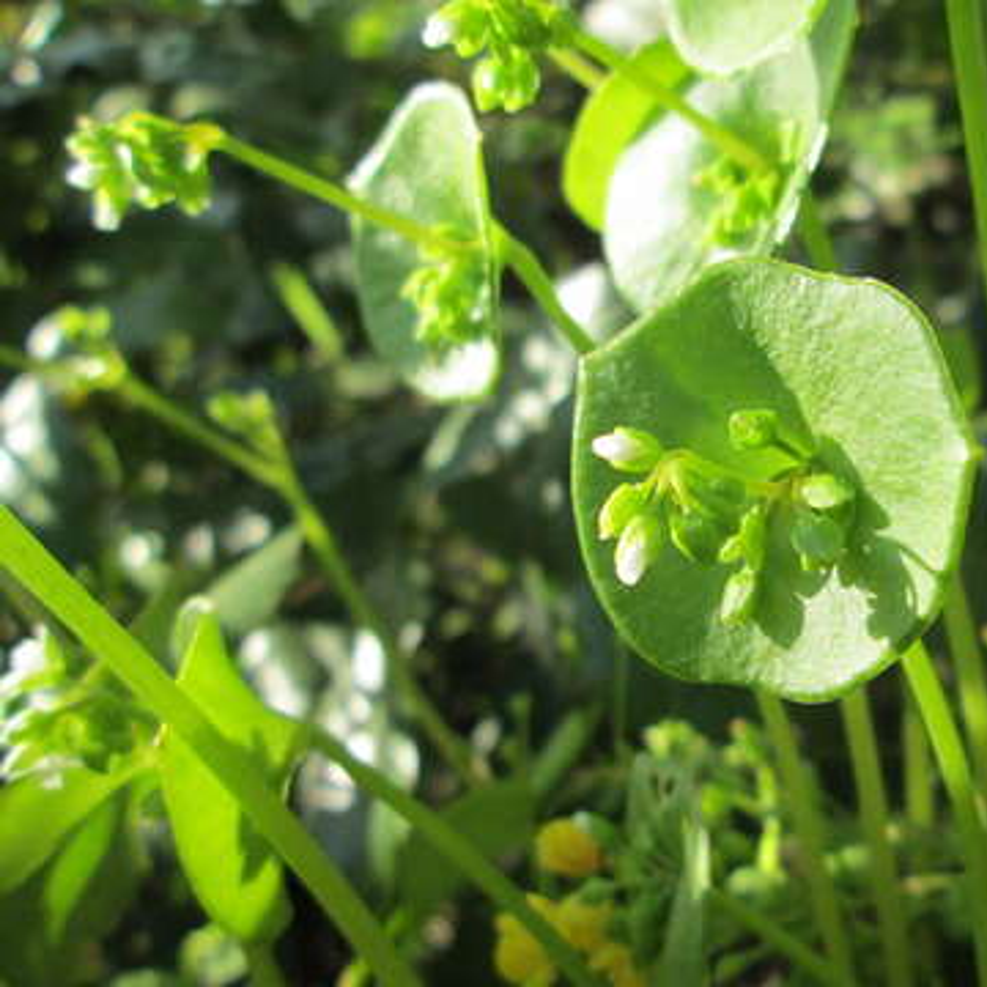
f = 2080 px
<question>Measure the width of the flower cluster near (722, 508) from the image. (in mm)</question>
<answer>Around 19 mm</answer>
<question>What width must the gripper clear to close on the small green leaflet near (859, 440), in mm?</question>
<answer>Around 32 mm</answer>
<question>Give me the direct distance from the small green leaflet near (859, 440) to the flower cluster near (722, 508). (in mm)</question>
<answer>Around 13 mm</answer>
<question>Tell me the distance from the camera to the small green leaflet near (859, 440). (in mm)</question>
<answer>Around 165 mm</answer>
